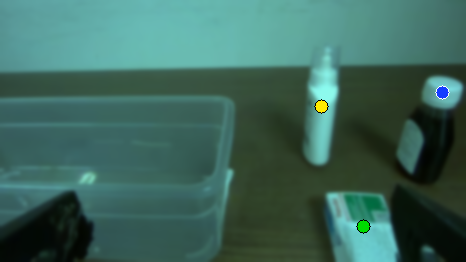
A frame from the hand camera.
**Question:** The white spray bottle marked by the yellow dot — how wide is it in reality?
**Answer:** 2.9 cm

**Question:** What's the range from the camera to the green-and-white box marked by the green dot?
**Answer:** 24.3 cm

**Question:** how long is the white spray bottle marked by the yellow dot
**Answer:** 13.8 cm

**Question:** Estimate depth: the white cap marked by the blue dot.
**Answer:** 27.5 cm

